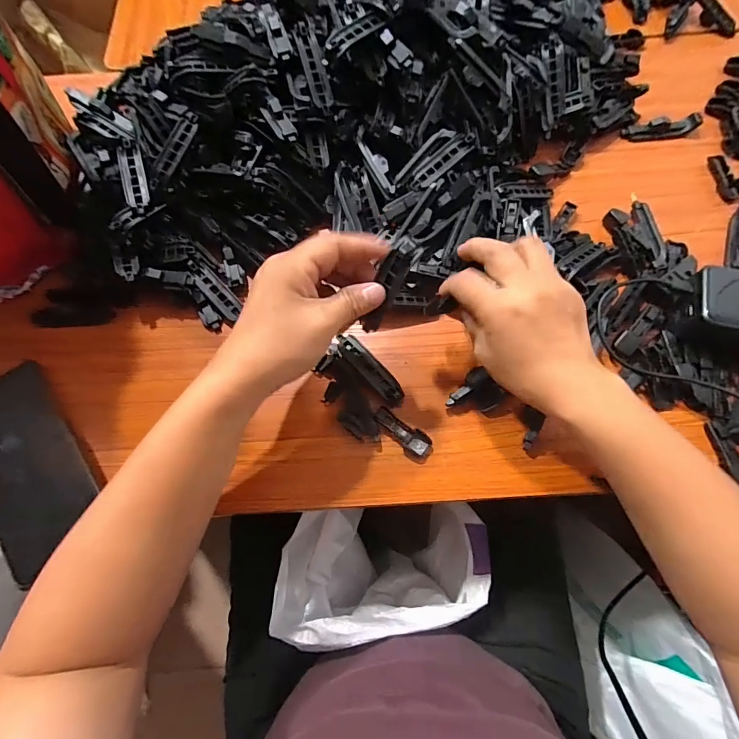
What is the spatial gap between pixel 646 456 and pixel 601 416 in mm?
33

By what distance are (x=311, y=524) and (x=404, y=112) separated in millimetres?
408

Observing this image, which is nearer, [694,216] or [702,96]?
[694,216]

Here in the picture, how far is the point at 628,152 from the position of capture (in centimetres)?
42.2

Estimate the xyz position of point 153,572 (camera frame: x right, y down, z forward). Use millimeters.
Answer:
(-125, 117, 236)

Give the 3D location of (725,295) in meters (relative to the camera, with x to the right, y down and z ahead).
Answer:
(0.274, -0.057, 0.313)

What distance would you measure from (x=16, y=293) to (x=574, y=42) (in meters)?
0.592

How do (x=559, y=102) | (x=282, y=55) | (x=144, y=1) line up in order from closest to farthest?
1. (x=282, y=55)
2. (x=559, y=102)
3. (x=144, y=1)

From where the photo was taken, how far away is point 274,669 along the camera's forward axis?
1.400 feet

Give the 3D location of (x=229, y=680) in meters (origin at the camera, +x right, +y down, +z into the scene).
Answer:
(-0.153, 0.342, 0.447)

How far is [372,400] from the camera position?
0.337 meters

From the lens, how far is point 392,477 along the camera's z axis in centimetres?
32.0

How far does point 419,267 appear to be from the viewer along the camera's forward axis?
35.2 centimetres

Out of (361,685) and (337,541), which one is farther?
(337,541)

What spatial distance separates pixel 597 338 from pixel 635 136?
0.824 feet

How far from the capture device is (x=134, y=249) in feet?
1.155

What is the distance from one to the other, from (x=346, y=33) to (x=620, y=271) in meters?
0.315

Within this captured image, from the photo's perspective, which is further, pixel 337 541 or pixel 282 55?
pixel 337 541

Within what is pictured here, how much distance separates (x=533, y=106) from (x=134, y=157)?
0.366 m

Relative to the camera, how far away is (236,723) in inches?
16.43

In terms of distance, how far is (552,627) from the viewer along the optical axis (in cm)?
44.7

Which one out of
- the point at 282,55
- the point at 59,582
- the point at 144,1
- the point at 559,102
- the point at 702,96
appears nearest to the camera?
the point at 59,582

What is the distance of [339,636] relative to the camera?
1.199 ft
